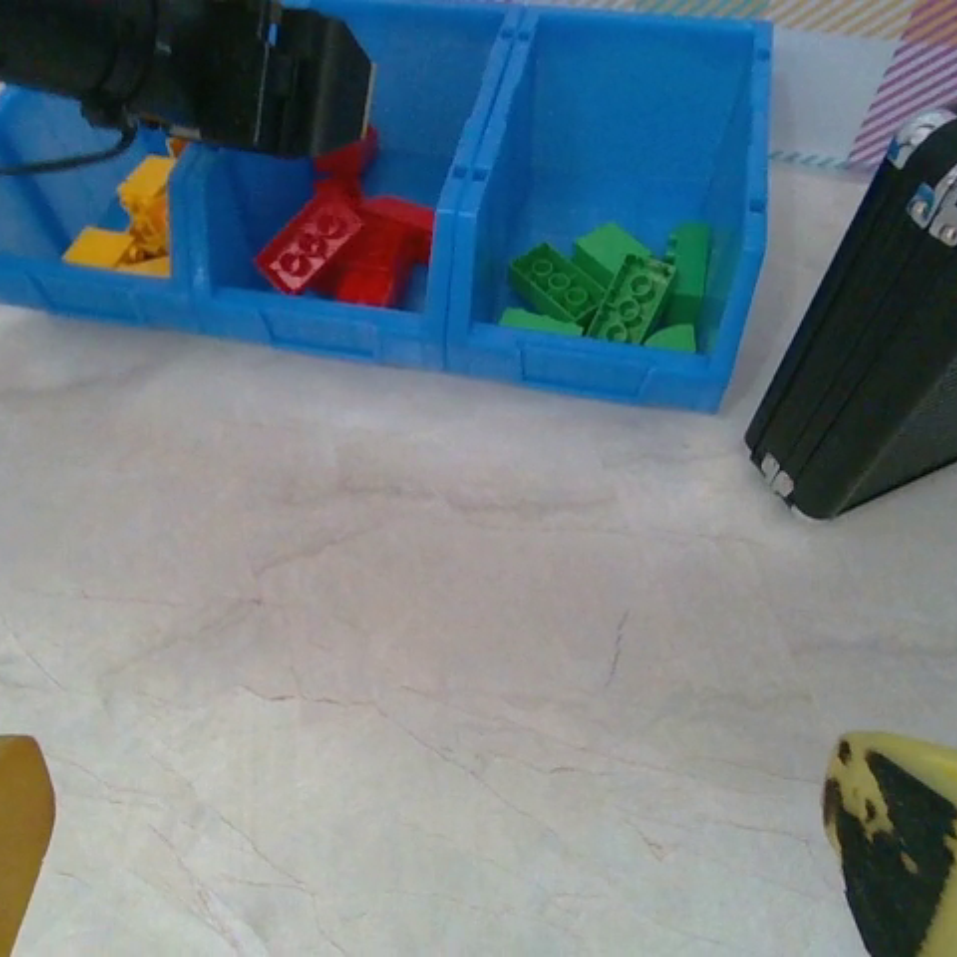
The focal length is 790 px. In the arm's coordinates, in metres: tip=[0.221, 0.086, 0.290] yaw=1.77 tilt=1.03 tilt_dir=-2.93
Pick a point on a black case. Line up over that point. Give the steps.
Black case: at (926, 357)
Spot straight below the gripper: (452, 924)
Offset right in the image ~ 0.183 m
Offset up in the image ~ 0.176 m
Image right, in the arm's axes = (cos(yaw), sin(yaw)) = (cos(1.77), sin(1.77)) = (-0.198, 0.980)
Image up, in the arm's axes = (-sin(yaw), cos(yaw)) = (-0.980, -0.198)
Move = offset right * image right + offset up * image up = 0.183 * (-0.198, 0.980) + 0.176 * (-0.980, -0.198) = (-0.209, 0.144) m
Target = tip + move = (0.221, 0.086) + (-0.209, 0.144) = (0.012, 0.230) m
Distance to move = sqrt((-0.209)**2 + 0.144**2) = 0.254 m
Lined up before the move (within 0.02 m)? 0.254 >= 0.02, so no
